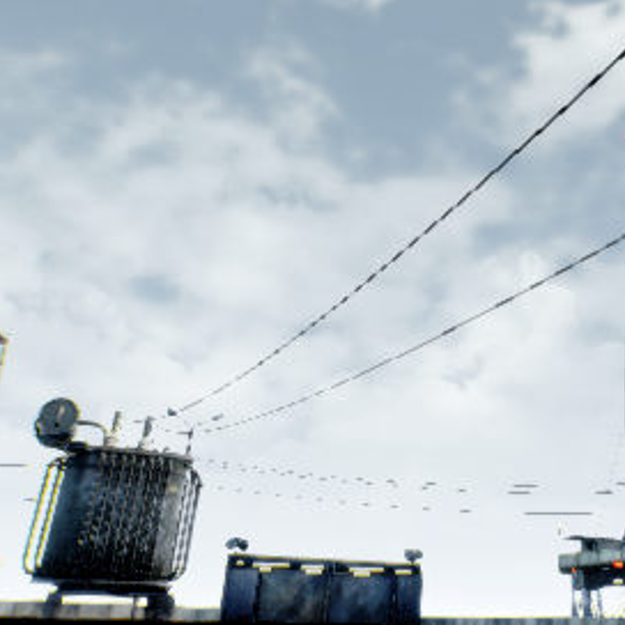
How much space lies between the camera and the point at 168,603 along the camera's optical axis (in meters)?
17.4

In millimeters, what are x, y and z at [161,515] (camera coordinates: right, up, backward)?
(-3093, -4460, -18073)

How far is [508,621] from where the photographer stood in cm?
3608

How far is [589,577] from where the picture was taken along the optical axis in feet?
145

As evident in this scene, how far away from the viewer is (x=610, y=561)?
41832 millimetres

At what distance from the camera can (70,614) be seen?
36631 millimetres

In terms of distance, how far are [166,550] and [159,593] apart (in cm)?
129

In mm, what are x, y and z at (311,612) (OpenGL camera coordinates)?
(505, -15994, -42358)

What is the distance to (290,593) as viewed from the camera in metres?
42.4

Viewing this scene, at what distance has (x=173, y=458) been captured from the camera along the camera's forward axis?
19073mm

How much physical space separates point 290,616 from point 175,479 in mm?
26164

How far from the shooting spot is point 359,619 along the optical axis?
141 feet

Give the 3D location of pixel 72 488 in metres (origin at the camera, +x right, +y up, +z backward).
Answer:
(-5.06, -3.82, -18.39)

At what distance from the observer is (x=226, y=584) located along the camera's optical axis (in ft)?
137
